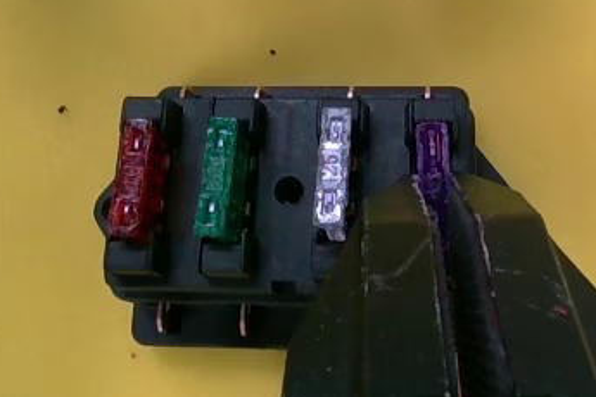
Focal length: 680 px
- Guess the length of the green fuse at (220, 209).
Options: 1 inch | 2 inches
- 1 inch
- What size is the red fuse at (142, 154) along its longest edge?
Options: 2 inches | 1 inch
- 1 inch
